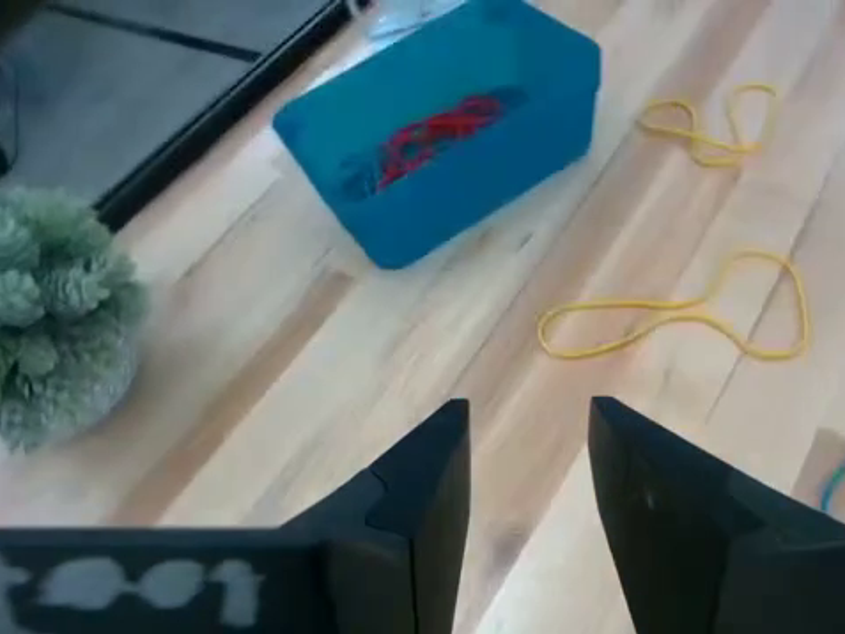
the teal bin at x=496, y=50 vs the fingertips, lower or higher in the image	higher
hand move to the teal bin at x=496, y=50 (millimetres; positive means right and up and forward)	[-1, 101, 354]
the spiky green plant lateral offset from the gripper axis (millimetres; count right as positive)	-215
